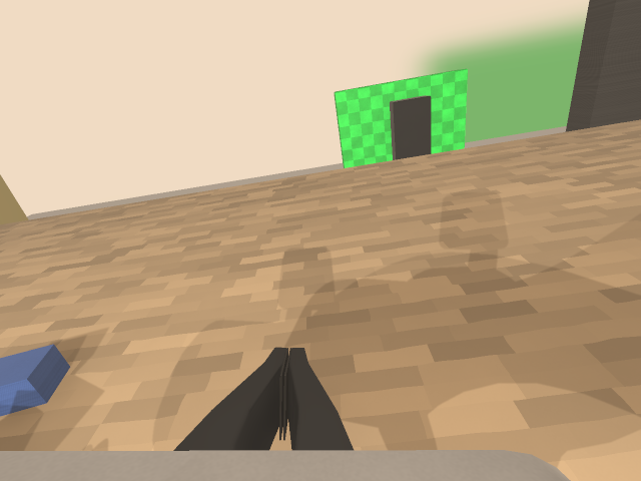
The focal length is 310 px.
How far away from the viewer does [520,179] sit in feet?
1.291

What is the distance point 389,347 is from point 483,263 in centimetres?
11.7

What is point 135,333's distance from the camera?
239mm

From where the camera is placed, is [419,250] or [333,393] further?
[419,250]

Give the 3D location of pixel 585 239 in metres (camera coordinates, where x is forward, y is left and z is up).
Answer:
(0.253, -0.216, 0.000)

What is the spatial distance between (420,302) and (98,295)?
0.298 metres

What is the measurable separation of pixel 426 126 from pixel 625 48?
0.630 metres

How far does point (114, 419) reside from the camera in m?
0.173

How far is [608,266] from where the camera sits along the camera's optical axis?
0.723 feet

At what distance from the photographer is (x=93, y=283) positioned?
1.073ft

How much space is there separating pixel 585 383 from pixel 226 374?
0.617 ft

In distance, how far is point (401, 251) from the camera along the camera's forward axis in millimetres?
285

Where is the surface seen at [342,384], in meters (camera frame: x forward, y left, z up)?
(0.169, -0.012, -0.078)

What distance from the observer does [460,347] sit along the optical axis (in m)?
0.179

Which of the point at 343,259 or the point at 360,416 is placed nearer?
the point at 360,416

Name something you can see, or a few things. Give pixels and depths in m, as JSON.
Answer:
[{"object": "block", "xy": [30, 378], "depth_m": 0.184}]

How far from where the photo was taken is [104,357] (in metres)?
0.220

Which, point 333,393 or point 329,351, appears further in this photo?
point 329,351
